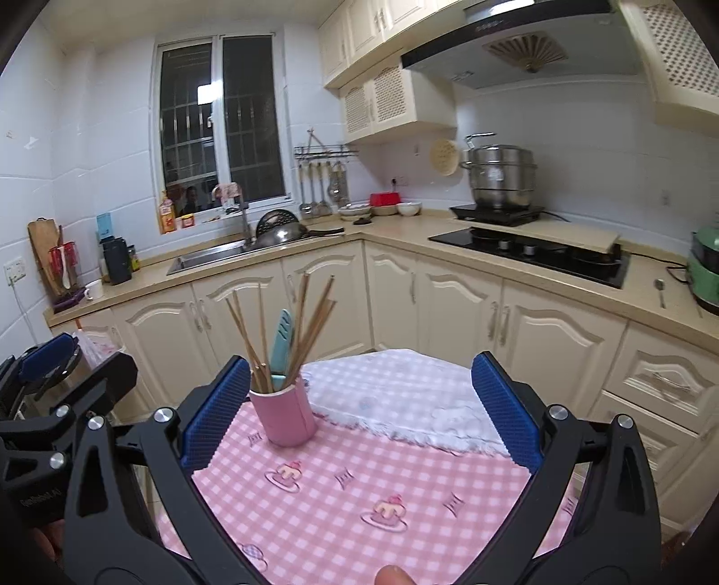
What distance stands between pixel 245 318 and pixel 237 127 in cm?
125.0

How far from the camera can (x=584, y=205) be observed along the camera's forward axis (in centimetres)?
88.0

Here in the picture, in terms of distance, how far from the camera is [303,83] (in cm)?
154.4

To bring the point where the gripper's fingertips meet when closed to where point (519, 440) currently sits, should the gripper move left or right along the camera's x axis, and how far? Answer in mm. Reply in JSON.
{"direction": "right", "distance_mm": 48}

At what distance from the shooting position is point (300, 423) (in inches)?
13.62

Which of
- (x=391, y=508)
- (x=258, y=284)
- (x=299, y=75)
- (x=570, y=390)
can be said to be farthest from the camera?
(x=299, y=75)

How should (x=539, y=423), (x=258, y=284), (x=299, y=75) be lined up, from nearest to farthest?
(x=539, y=423), (x=258, y=284), (x=299, y=75)

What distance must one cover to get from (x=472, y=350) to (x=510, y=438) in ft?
3.14

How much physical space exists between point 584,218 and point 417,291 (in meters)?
0.83

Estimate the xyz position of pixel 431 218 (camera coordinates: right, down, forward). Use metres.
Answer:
(0.415, -0.347, 1.600)

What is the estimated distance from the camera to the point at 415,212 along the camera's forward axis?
1.78m

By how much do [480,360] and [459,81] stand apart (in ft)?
4.72

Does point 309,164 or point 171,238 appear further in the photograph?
point 309,164

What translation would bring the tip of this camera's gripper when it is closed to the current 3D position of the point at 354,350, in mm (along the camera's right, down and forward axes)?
(-43, 390, 1449)

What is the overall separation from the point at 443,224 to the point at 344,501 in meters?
1.36

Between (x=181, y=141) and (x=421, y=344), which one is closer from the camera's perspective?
(x=421, y=344)

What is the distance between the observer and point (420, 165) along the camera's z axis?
5.512 feet

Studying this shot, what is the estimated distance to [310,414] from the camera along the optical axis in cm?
36.8

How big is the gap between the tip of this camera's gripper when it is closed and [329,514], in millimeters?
272

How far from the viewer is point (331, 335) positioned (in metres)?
1.47

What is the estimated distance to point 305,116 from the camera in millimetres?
1630

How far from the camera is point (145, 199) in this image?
1.24 m

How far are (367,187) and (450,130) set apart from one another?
2.625 ft

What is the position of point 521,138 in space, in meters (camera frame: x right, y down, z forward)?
(0.758, -0.659, 1.041)

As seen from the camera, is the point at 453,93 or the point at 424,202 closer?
the point at 453,93

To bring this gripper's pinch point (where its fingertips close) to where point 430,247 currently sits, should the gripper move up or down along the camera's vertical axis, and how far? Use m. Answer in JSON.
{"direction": "up", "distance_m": 0.146}

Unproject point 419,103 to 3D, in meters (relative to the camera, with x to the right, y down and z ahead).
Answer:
(0.282, -0.858, 1.163)
